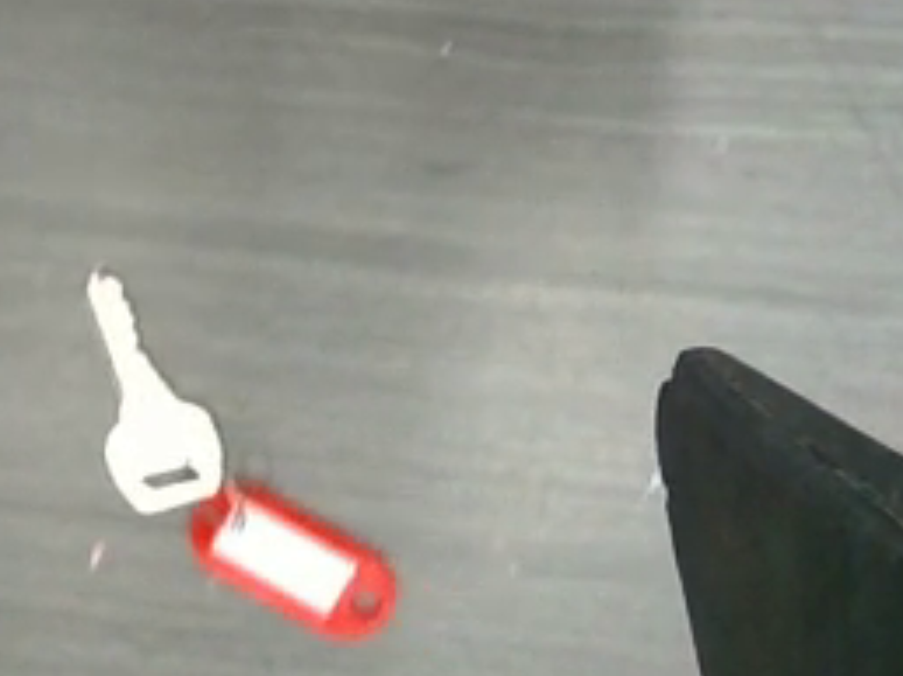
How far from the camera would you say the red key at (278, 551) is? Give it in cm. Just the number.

29.9

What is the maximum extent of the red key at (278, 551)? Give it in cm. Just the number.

4.8

